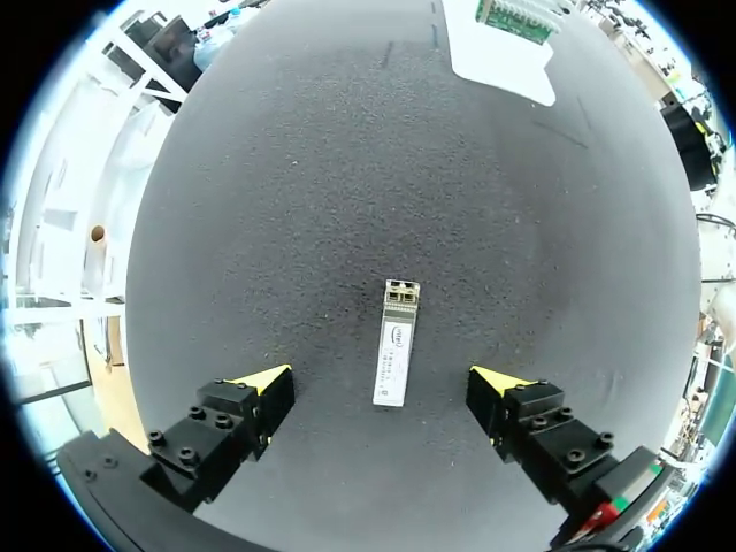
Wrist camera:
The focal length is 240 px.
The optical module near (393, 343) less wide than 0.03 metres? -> yep
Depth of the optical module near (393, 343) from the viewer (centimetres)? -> 10.0 centimetres
